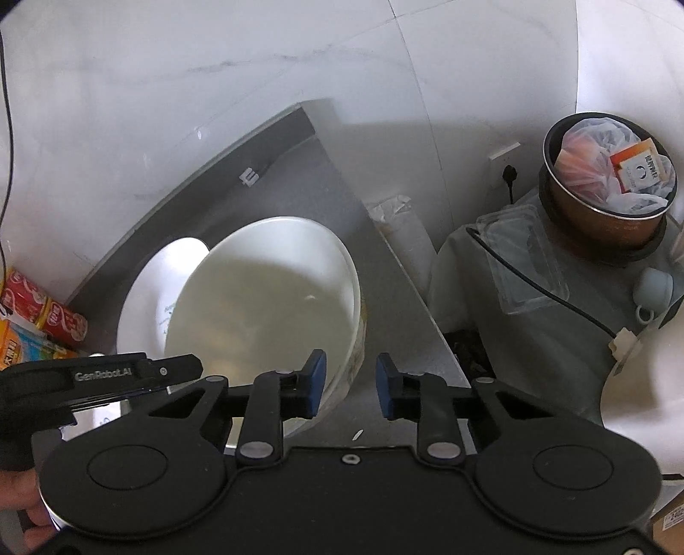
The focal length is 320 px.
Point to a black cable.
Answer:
(532, 284)

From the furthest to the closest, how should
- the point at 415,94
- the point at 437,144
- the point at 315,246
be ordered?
1. the point at 437,144
2. the point at 415,94
3. the point at 315,246

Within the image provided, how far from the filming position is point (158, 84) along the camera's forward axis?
0.267 m

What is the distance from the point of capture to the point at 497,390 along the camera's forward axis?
78 mm

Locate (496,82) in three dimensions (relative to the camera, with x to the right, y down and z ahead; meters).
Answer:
(0.245, -0.339, 0.418)

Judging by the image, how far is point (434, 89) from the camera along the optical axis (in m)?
0.403

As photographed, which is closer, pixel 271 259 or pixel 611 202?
pixel 271 259

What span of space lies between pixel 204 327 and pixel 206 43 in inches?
12.32

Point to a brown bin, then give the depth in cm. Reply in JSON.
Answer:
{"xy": [607, 179], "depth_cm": 32.1}

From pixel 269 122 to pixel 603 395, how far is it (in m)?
0.572

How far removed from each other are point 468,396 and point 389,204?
507 millimetres

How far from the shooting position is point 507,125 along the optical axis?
49.9 cm

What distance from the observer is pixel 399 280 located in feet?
0.803

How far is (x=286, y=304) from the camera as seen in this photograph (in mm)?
219

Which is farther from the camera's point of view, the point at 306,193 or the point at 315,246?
the point at 306,193

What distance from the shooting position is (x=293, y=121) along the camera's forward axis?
0.364 m

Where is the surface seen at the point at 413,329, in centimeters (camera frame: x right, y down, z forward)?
(4.4, 3.4, 22.2)

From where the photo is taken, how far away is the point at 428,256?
23.53 inches

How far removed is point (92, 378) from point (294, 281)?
0.466ft
